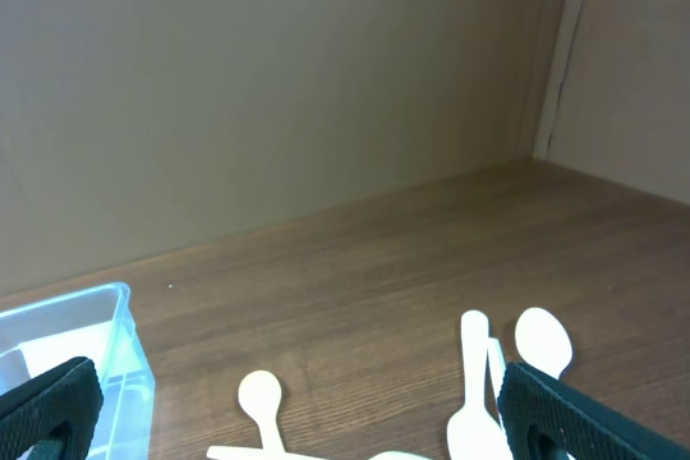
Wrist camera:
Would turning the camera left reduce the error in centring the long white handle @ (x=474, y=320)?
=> No
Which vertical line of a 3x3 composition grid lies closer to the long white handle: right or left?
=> Right
